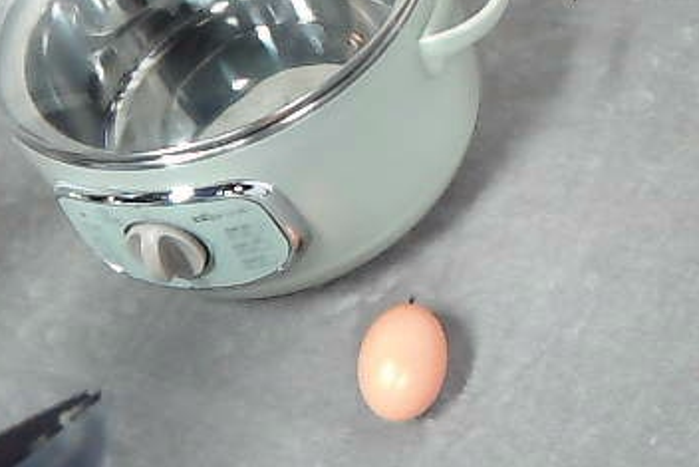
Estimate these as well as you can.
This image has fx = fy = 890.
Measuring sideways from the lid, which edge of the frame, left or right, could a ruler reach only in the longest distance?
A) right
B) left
A
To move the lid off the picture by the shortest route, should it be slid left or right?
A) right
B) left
B
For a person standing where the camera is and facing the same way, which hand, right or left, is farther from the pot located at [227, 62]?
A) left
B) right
B
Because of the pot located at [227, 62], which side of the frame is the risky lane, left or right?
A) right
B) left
B
